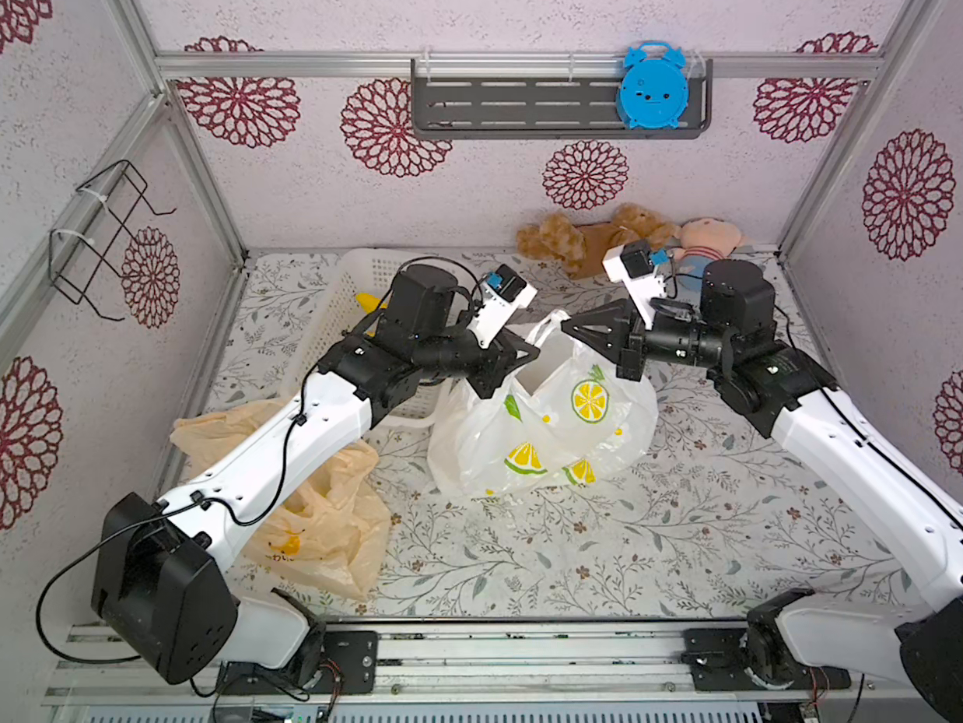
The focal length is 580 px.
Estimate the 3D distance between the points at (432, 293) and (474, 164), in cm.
59.7
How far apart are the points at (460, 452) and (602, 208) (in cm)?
64.8
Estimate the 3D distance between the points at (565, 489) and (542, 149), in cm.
61.7
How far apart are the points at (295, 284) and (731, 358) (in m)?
0.885
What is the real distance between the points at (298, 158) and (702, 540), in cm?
95.9
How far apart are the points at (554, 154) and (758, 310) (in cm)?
64.1
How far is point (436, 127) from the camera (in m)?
1.055
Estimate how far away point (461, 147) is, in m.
1.098
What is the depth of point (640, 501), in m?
0.899
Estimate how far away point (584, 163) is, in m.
1.130
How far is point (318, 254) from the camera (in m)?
1.239
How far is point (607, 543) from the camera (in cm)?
85.6
